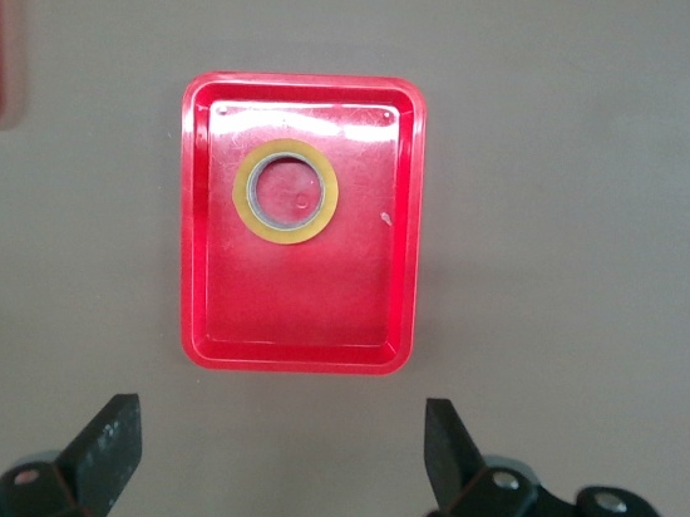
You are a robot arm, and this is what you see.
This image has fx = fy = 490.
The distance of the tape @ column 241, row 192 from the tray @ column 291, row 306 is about 15 cm.
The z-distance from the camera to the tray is 58 cm.
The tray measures 27 cm across.
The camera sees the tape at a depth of 52 cm.
